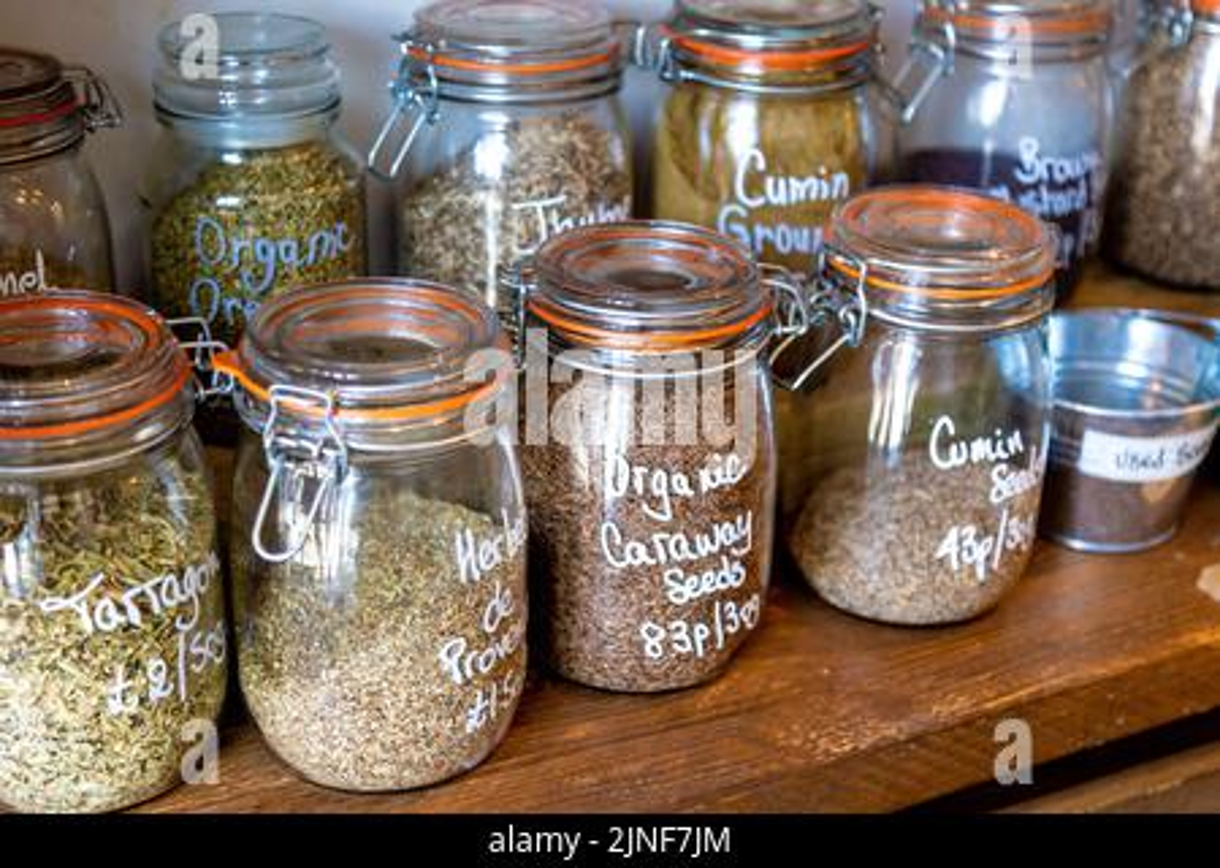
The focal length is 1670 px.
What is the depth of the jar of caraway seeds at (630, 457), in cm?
84.9
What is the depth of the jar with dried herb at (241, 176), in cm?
93.5
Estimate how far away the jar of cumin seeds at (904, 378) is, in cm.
94.2
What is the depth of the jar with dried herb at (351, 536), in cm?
77.1
